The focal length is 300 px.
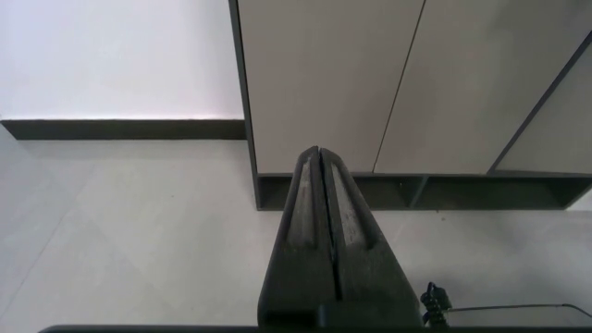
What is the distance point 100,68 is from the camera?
2.623 ft

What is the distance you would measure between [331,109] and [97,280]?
0.648m

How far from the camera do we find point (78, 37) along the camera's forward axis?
73.2 centimetres

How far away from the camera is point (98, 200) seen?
825mm

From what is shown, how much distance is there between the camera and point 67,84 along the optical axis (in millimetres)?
828

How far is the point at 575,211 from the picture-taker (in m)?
0.885

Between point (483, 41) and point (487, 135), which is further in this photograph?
point (487, 135)

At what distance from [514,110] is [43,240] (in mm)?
1116

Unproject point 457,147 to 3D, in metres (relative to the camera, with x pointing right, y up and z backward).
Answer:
(0.360, 0.054, -0.656)

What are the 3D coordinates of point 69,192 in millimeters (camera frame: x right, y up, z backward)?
(-635, -58, -838)

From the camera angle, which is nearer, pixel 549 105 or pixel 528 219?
pixel 549 105

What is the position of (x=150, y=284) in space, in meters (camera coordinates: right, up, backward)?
(-0.329, -0.257, -0.680)

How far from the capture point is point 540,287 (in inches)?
28.30

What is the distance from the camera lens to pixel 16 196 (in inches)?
32.42

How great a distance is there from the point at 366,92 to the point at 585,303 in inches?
28.31

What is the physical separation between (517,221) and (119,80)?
1195mm

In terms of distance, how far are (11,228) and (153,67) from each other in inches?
21.70

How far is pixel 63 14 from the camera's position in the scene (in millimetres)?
691

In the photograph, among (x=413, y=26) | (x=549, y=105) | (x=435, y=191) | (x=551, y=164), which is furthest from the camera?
(x=435, y=191)

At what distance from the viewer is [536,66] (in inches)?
20.11

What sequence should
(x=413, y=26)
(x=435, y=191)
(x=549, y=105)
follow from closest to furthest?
(x=413, y=26) → (x=549, y=105) → (x=435, y=191)

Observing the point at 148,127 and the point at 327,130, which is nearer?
the point at 327,130

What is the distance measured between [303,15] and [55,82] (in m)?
0.783
